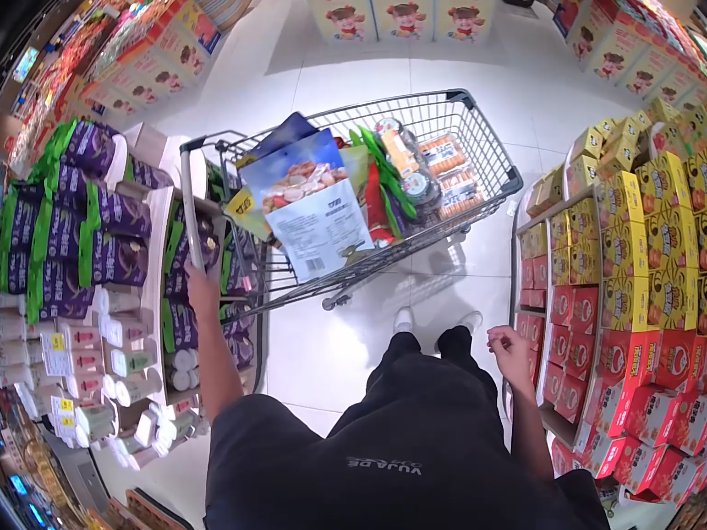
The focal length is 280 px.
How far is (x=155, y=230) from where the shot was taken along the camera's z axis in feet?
2.648

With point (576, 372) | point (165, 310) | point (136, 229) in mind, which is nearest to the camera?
point (576, 372)

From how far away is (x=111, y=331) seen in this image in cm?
61.8

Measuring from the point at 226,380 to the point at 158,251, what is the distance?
64.9 cm

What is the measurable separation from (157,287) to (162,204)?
0.289 meters

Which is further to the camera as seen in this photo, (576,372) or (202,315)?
(576,372)

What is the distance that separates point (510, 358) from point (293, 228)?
0.534 meters

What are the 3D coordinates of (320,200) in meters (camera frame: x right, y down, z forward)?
(-0.074, -0.144, 0.613)

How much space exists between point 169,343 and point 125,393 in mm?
279

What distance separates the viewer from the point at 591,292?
603 millimetres

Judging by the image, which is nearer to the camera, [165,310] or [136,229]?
[136,229]

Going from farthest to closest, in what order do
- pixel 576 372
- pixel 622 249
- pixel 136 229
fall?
pixel 136 229, pixel 576 372, pixel 622 249

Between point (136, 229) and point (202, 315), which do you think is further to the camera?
point (136, 229)

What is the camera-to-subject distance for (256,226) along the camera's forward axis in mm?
653

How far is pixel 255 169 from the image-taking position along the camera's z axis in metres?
0.559

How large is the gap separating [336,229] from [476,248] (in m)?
0.966

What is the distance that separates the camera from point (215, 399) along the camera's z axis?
370 millimetres

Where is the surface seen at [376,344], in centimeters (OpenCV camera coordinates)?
(11.7, 41.3, 141.4)

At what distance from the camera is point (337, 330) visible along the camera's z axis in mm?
1412

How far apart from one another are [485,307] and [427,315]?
29.8cm

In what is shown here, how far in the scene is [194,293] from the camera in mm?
513

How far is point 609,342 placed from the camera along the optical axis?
46.3 cm

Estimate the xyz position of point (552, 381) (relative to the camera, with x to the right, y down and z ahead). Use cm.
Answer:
(70.1, 41.2, 74.9)
